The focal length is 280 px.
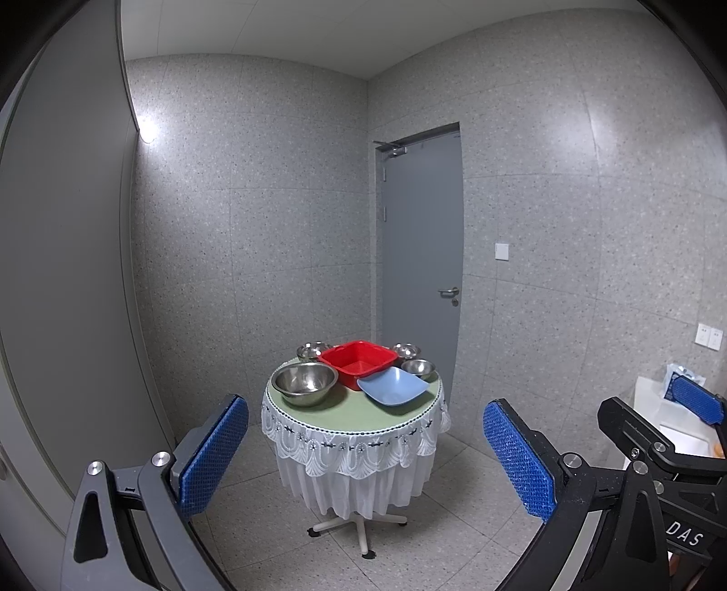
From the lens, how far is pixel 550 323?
47.91 inches

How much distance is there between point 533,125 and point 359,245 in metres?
1.702

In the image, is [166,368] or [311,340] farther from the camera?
[311,340]

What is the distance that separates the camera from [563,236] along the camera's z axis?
1.091 m

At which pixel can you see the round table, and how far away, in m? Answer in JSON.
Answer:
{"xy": [354, 411], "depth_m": 0.822}

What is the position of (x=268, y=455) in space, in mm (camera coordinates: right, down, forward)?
(-608, 920, 1605)

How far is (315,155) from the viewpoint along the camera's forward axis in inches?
78.36

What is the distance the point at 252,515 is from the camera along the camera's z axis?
3.629 feet

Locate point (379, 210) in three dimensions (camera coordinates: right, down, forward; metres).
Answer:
(0.152, -0.911, 2.361)

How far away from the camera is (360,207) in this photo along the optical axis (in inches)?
91.89

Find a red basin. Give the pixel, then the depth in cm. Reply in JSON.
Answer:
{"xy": [356, 361], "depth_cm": 119.0}

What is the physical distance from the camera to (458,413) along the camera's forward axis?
5.937 feet

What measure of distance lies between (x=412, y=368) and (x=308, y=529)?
0.972 meters

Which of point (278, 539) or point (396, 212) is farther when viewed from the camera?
point (396, 212)

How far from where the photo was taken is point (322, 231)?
218.6 cm

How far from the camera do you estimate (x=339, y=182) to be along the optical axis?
7.112ft

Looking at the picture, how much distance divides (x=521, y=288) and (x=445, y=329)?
0.665 metres

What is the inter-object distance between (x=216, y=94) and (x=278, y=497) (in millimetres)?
2708
